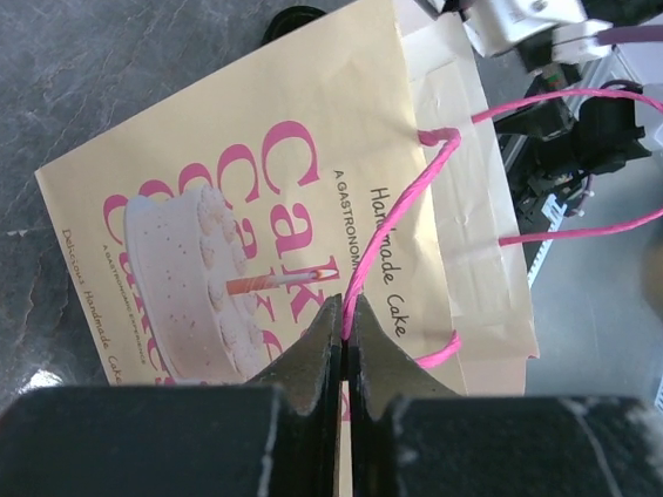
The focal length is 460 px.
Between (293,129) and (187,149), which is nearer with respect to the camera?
(293,129)

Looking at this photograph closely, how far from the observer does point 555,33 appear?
0.23 meters

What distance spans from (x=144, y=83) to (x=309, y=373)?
1.284ft

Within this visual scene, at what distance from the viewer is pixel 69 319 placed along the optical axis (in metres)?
0.36

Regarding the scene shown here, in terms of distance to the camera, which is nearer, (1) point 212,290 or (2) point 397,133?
(2) point 397,133

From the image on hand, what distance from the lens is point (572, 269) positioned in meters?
0.65

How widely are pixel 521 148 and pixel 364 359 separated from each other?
59.8 cm

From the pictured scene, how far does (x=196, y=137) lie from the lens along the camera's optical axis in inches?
9.01

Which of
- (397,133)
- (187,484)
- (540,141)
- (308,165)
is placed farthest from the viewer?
(540,141)

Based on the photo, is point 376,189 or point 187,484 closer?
point 187,484

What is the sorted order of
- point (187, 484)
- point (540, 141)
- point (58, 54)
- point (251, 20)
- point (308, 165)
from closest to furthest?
point (187, 484) < point (308, 165) < point (58, 54) < point (251, 20) < point (540, 141)

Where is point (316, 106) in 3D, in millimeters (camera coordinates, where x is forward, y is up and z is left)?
(189, 58, 6)

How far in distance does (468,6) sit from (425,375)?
0.22m

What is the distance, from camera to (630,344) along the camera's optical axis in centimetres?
69.8

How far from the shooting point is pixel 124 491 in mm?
30

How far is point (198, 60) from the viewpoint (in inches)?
16.79

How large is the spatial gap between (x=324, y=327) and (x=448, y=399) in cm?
8.0

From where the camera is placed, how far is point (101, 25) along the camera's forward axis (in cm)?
39.1

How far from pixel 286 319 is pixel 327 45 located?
0.394ft

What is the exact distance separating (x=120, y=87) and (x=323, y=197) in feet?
0.95

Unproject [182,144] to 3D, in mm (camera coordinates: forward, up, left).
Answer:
(235, 52, 75)

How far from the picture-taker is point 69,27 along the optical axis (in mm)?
379

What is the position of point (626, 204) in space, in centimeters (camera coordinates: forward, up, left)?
(72.7, 7.2, -48.2)
